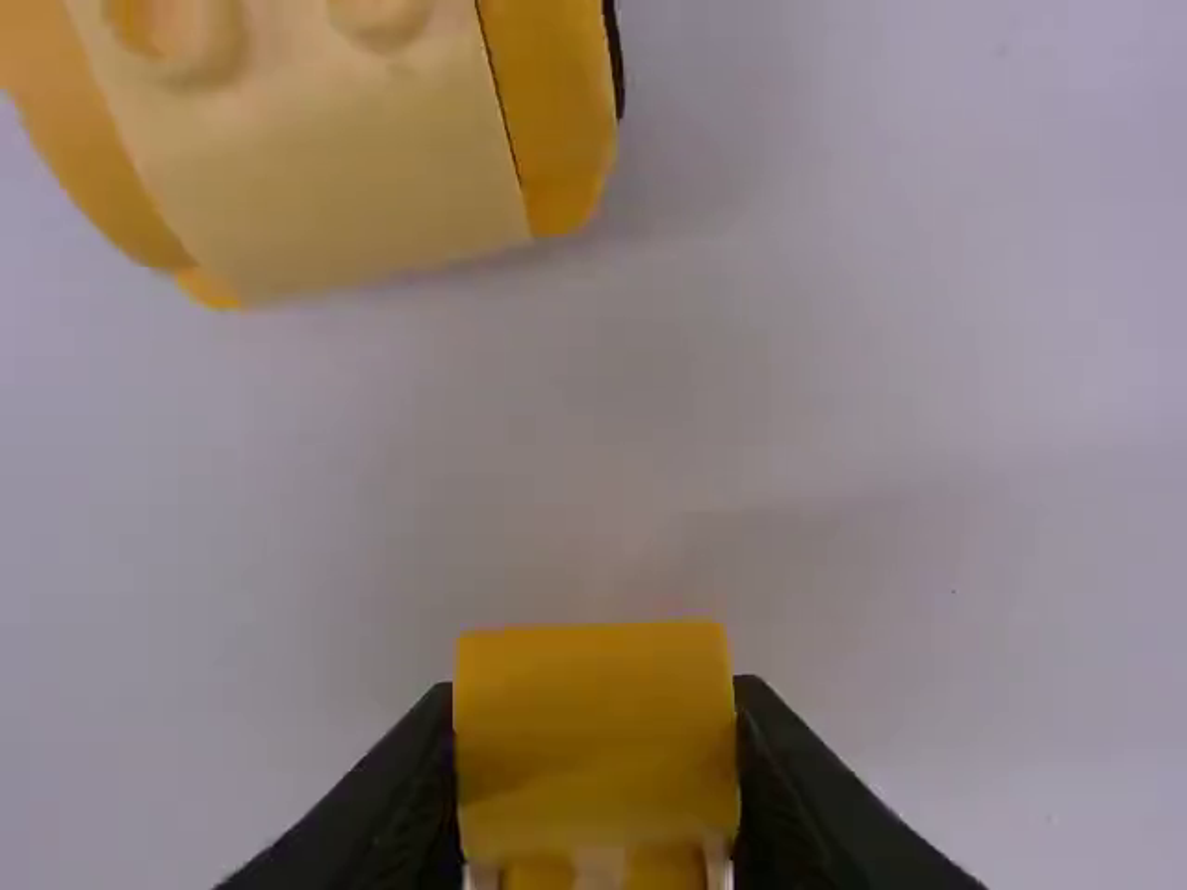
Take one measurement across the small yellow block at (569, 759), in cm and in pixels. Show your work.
Real size ≈ 3.2 cm
Endpoints: (454, 763), (736, 754)
Size in pixels = √((736 − 454)² + (763 − 754)²) = 282 px
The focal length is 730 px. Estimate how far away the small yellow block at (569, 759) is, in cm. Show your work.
Distance from the camera = focal length × real size ÷ size in pixels = 730 × 3.2 ÷ 282 = 8.3 cm
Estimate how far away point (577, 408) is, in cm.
11.1
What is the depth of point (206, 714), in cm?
12.2
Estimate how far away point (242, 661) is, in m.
0.12
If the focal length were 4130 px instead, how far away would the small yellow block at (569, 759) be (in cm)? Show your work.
Distance from the camera = focal length × real size ÷ size in pixels = 4130 × 3.2 ÷ 282 = 46.9 cm
